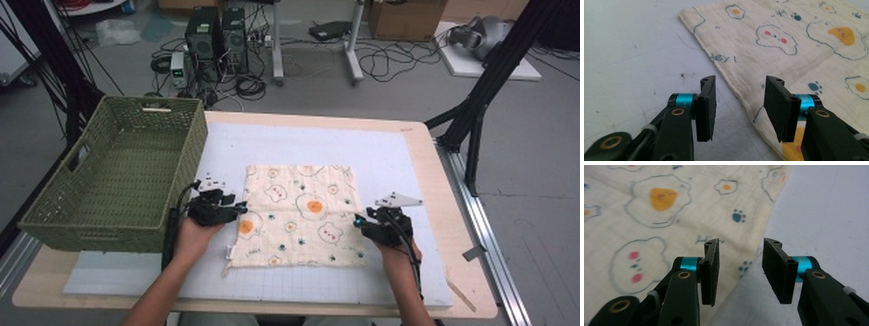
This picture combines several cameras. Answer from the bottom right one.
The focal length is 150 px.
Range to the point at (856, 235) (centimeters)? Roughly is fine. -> 14
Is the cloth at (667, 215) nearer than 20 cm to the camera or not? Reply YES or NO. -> YES
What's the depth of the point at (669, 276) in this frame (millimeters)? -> 74
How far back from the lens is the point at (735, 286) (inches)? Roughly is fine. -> 5
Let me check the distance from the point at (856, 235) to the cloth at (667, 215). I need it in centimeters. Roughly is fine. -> 19
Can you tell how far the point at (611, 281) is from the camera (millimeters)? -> 118
